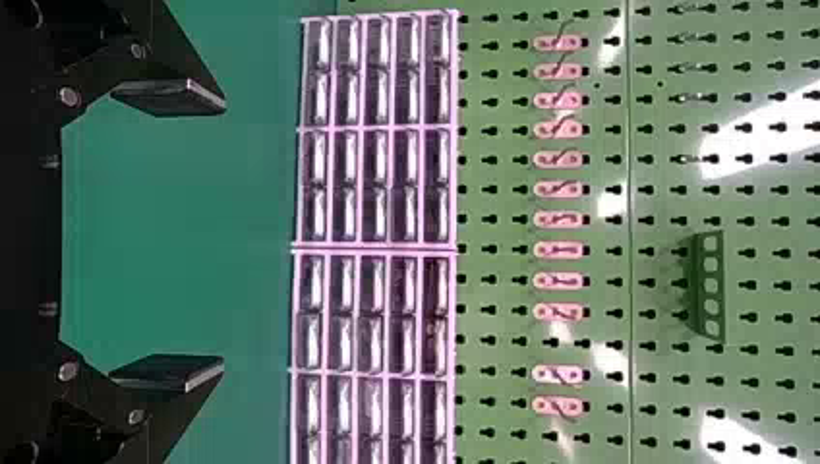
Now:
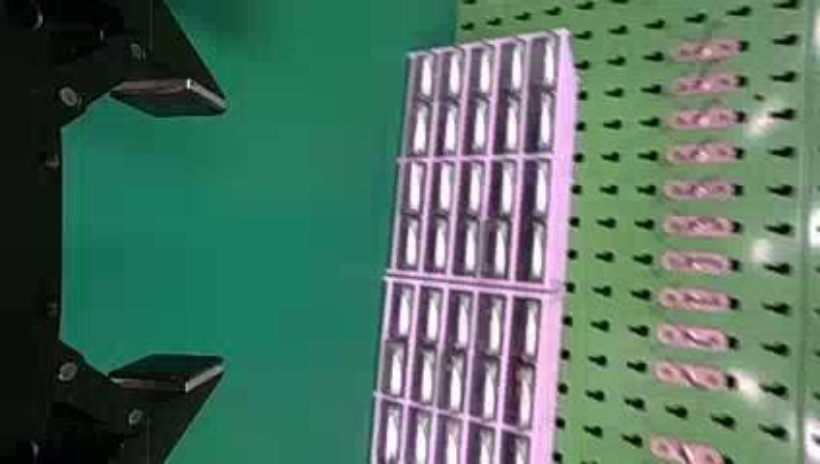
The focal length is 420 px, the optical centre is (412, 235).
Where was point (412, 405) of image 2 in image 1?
[331, 373]
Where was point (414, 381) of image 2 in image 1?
[331, 350]
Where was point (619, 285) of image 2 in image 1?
[503, 242]
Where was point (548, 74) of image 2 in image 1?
[444, 50]
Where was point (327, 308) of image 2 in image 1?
[243, 283]
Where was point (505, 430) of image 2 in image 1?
[424, 379]
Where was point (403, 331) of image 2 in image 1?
[315, 302]
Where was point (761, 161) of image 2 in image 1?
[599, 136]
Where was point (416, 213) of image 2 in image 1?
[321, 183]
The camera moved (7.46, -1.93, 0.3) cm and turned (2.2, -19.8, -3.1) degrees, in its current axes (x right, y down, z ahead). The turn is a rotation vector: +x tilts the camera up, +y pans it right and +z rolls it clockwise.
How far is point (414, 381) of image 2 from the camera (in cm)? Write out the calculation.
In image 1: (331, 350)
Lens distortion: small
Without the rotation = (331, 350) rotated by (-2.2, 19.8, 3.1) degrees = (471, 366)
Parallax in x = 471 - 414 = 57 px
Pixels from centre = 471 - 412 = 59 px
Depth = (focal length * move right - pixels from centre * move ahead) / parallax = (420 * 7.46 - 59 * 0.3) / 57 = (3133.2 - 17.7) / 57 = 3115.5 / 57 = 54.7 cm
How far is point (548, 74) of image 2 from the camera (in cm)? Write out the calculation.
In image 1: (444, 50)
Lens distortion: small
Without the rotation = (444, 50) rotated by (-2.2, 19.8, 3.1) degrees = (609, 59)
Parallax in x = 609 - 548 = 61 px
Pixels from centre = 609 - 412 = 197 px
Depth = (focal length * move right - pixels from centre * move ahead) / parallax = (420 * 7.46 - 197 * 0.3) / 61 = (3133.2 - 59.1) / 61 = 3074.1 / 61 = 50.4 cm
